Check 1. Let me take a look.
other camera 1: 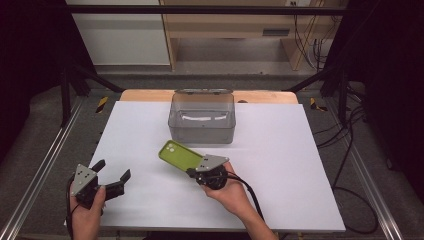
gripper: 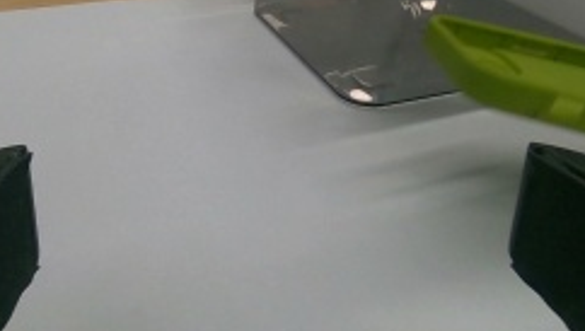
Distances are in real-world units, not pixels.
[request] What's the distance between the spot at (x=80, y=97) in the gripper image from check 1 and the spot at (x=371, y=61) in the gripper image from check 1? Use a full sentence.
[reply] The direct distance between the spot at (x=80, y=97) in the gripper image from check 1 and the spot at (x=371, y=61) in the gripper image from check 1 works out to 17.0 centimetres.
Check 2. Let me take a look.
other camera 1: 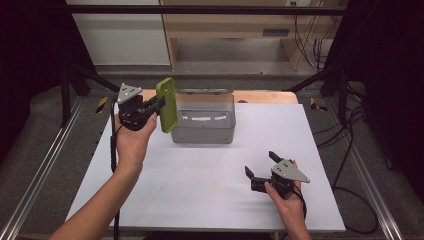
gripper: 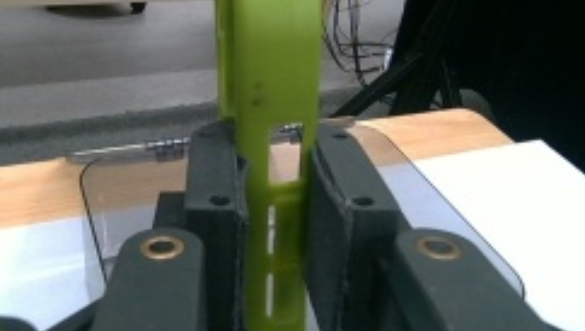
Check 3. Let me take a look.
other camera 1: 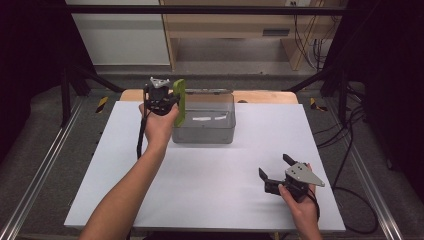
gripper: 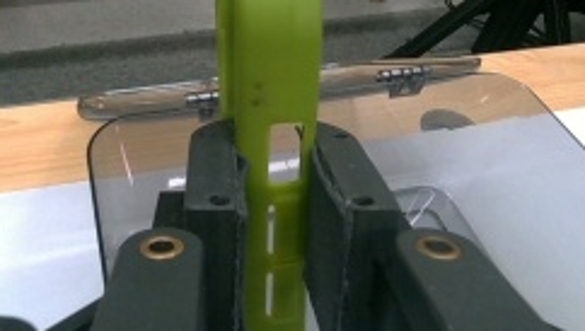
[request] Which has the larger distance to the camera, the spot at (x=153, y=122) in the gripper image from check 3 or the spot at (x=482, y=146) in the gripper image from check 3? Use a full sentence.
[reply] Between the spot at (x=153, y=122) in the gripper image from check 3 and the spot at (x=482, y=146) in the gripper image from check 3, the object deeper in the scene is the spot at (x=482, y=146) in the gripper image from check 3.
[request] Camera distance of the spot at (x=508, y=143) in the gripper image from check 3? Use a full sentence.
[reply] The spot at (x=508, y=143) in the gripper image from check 3 lies at roughly 31.4 centimetres from the camera.
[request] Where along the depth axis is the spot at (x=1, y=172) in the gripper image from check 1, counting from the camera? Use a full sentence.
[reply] Looking through the camera, the spot at (x=1, y=172) in the gripper image from check 1 is about 7.7 centimetres away.
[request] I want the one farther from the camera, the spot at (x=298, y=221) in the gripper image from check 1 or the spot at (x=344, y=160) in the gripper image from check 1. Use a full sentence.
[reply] Ranking the spot at (x=298, y=221) in the gripper image from check 1 and the spot at (x=344, y=160) in the gripper image from check 1 by depth, the farther comes out as the spot at (x=344, y=160) in the gripper image from check 1.
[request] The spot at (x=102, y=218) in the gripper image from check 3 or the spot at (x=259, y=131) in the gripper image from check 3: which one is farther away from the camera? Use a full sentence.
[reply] From the camera's viewpoint, the farther of the spot at (x=102, y=218) in the gripper image from check 3 and the spot at (x=259, y=131) in the gripper image from check 3 is the spot at (x=102, y=218) in the gripper image from check 3.
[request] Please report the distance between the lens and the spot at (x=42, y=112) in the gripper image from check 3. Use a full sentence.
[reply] Measured from the camera, the spot at (x=42, y=112) in the gripper image from check 3 is 37.9 centimetres away.
